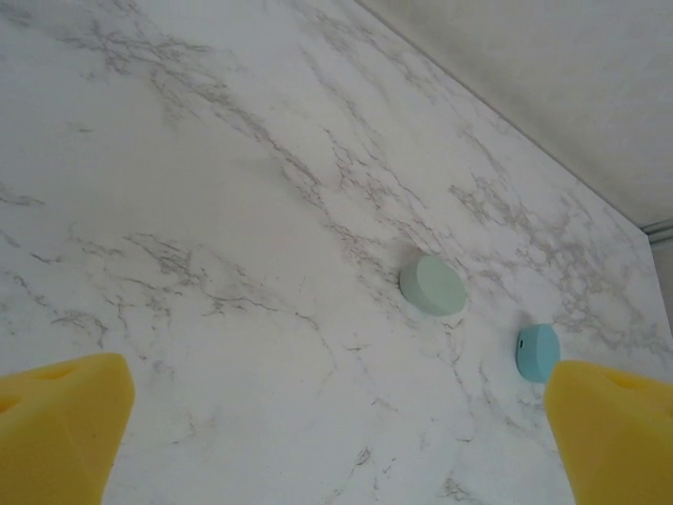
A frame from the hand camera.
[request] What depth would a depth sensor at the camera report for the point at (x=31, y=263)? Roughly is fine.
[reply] Roughly 20 cm
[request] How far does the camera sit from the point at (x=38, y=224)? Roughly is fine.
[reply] Roughly 20 cm
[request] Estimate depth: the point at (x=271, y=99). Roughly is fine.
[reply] Roughly 32 cm
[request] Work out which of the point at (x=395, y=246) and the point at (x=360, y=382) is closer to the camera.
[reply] The point at (x=360, y=382)
